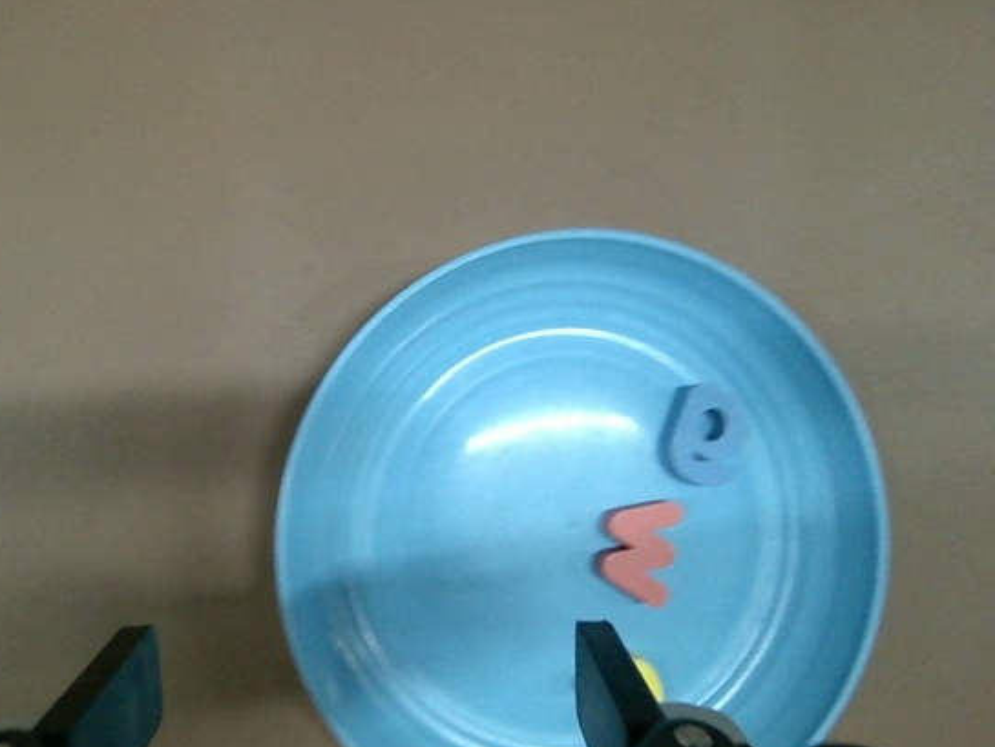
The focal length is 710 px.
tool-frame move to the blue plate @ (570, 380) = 2.6 inches right; 1.9 inches up; 3.4 inches forward
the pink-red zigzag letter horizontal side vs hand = right
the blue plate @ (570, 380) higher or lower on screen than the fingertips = higher
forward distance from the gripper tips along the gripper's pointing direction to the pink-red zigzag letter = 2.9 inches
